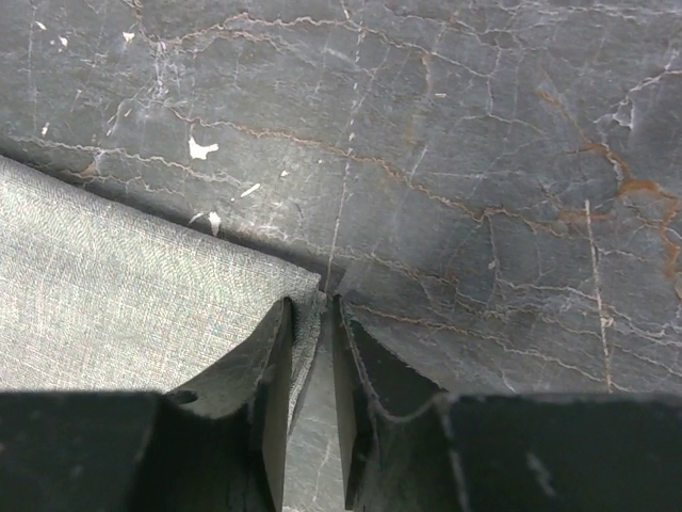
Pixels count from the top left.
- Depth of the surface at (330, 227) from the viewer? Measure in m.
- 0.150 m.
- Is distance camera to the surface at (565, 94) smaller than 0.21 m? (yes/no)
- yes
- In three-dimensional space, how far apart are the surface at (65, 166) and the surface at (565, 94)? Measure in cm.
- My estimate is 16.9 cm.
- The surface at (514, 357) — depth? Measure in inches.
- It's roughly 5.7 in from the lens.
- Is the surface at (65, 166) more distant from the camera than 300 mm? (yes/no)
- no
